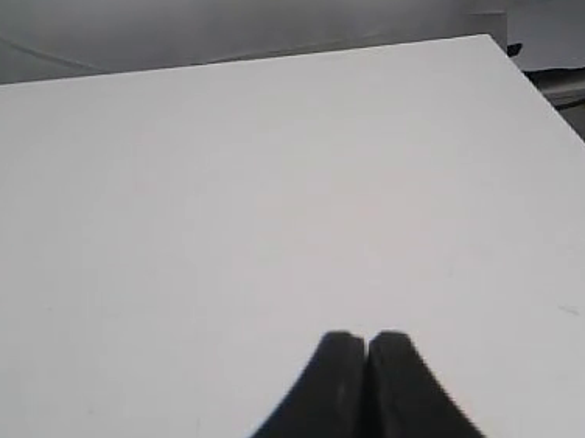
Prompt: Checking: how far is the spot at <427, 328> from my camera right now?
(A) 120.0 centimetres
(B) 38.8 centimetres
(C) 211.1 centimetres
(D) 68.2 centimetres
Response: B

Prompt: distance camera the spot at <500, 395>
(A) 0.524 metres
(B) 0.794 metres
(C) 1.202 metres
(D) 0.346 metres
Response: D

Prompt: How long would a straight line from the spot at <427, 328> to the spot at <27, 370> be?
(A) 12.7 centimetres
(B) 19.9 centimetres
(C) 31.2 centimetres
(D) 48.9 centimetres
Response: B

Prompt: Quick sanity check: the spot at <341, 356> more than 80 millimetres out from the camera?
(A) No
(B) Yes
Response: B

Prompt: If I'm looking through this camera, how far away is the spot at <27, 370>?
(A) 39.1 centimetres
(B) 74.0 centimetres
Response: A

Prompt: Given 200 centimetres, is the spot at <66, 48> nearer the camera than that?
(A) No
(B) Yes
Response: B

